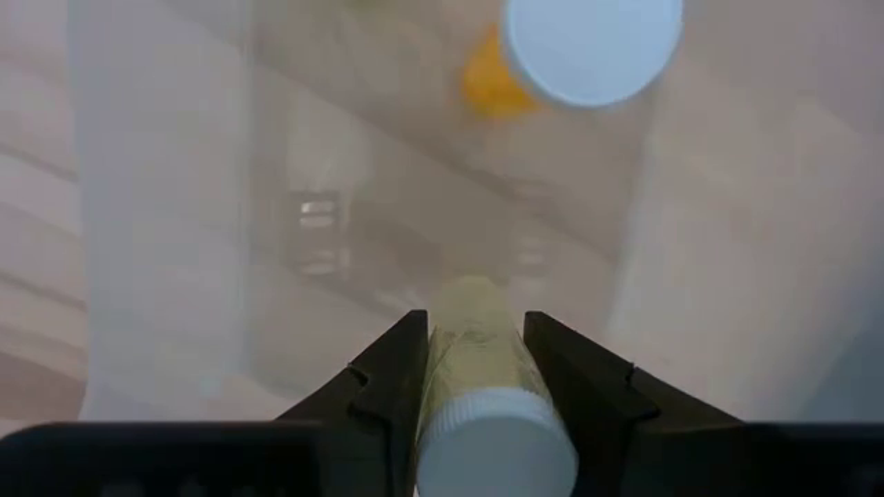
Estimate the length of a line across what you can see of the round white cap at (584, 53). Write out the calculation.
True span: about 2.6 cm
Edges: (507, 53), (671, 53)
Apparent span = 671 - 507 = 164 px
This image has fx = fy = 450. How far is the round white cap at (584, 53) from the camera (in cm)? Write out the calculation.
Distance from the camera = focal length * true span / apparent span = 450 * 2.6 / 164 = 7.1 cm
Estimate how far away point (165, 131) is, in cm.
12.9
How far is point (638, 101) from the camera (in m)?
0.14
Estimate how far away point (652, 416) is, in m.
0.06
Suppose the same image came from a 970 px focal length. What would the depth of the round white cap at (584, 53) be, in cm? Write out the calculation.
Distance from the camera = focal length * true span / apparent span = 970 * 2.6 / 164 = 15.4 cm
